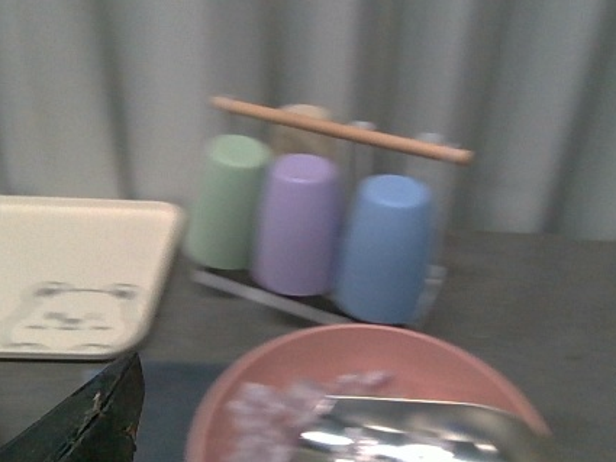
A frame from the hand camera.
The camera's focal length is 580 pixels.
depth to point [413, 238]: 17.5 inches
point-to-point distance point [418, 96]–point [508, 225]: 8.5 inches
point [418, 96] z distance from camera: 26.5 inches
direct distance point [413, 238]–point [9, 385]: 13.8 inches
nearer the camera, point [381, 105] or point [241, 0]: point [241, 0]
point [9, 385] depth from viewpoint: 18.7 inches
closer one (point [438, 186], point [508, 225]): point [438, 186]
